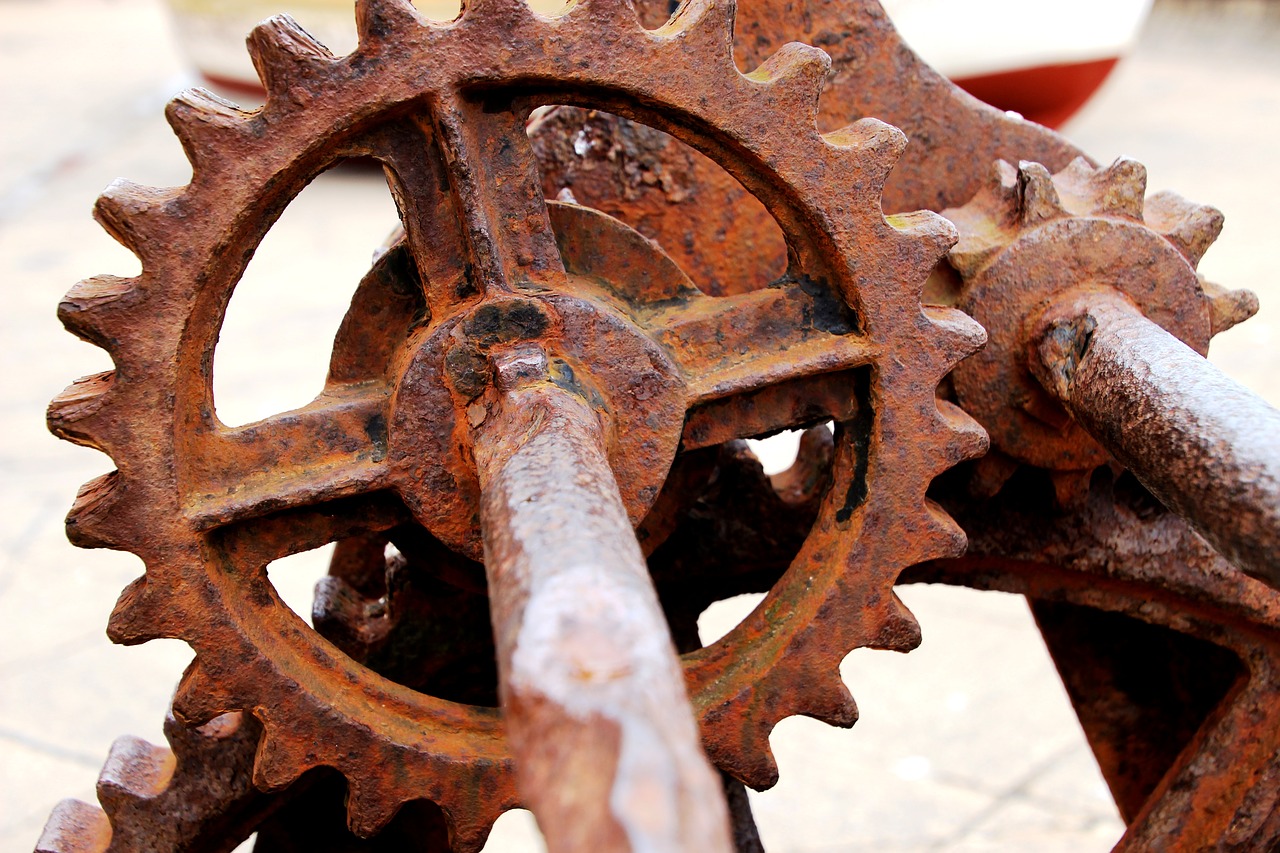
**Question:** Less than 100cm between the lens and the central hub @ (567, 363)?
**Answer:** Yes

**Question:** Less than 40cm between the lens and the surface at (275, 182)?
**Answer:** No

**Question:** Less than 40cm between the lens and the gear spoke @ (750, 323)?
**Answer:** No

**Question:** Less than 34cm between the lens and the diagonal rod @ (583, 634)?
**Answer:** No

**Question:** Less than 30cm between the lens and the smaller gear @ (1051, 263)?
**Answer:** No

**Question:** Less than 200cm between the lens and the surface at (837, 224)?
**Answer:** Yes

